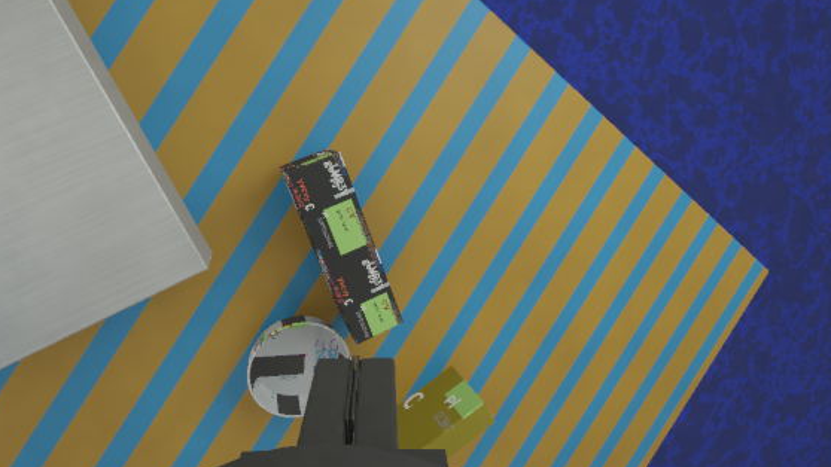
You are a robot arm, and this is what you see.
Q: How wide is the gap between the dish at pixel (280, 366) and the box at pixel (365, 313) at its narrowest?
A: 0.6 cm
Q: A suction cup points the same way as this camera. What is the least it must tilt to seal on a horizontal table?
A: 24°
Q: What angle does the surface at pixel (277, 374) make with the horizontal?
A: 0°
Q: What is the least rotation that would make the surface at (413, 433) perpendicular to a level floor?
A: 0°
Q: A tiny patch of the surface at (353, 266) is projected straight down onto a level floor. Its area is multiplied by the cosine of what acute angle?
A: 0°
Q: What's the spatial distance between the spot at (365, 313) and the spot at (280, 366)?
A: 7.4 cm
